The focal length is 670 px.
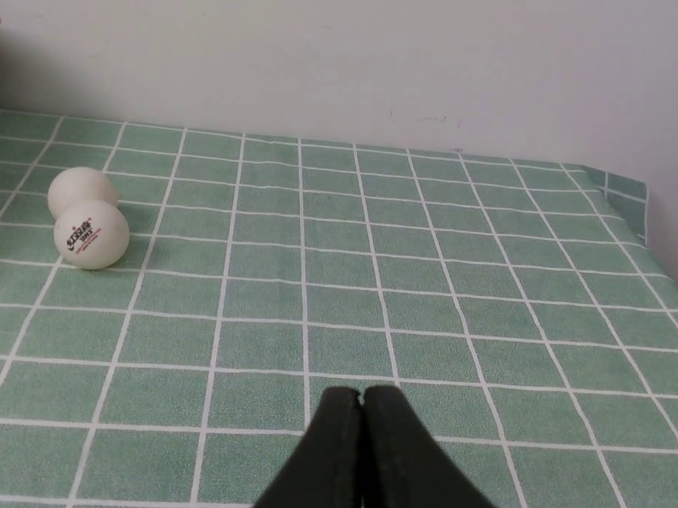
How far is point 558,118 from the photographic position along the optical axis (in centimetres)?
57.5

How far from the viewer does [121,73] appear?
53.5 cm

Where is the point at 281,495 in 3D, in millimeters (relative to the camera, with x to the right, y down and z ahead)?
(-7, 29, 79)

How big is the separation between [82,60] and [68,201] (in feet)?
0.583

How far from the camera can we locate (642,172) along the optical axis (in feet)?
1.996

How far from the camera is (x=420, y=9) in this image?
0.517 meters

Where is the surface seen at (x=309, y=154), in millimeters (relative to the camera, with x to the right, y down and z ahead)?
(-24, -81, 549)

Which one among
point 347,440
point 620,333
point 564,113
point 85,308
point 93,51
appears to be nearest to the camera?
point 347,440

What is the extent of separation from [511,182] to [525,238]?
90mm

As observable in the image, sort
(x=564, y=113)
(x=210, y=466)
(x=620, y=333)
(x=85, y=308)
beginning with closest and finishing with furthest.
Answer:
(x=210, y=466), (x=85, y=308), (x=620, y=333), (x=564, y=113)

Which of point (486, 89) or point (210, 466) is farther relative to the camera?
point (486, 89)

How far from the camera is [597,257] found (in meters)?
0.473

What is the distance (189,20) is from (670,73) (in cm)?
39.0

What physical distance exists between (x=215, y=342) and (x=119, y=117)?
286 millimetres

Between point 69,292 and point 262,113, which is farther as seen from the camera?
point 262,113

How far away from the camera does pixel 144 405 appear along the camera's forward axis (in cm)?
30.7

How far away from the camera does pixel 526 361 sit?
14.53 inches

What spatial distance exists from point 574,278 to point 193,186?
0.891 ft

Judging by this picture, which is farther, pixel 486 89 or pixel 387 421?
pixel 486 89

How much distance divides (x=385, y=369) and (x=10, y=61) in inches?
15.42

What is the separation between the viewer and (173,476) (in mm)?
278

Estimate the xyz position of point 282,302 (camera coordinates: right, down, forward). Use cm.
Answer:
(-3.2, 2.8, 38.3)

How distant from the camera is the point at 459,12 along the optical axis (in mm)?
519
